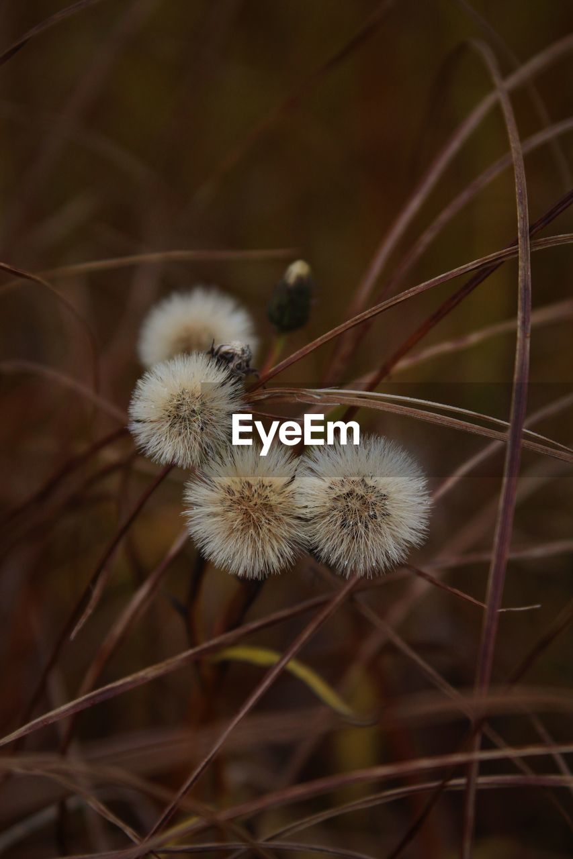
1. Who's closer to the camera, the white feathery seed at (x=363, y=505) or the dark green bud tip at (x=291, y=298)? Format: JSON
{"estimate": "white feathery seed"}
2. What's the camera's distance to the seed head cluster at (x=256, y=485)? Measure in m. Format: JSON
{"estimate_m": 0.146}
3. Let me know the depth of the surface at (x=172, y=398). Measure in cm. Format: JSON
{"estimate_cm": 14.7}
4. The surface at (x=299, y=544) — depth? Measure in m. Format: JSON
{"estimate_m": 0.147}
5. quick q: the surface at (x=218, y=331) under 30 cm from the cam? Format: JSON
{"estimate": true}
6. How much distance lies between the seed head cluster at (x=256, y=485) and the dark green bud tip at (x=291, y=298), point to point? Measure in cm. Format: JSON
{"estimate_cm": 5.5}
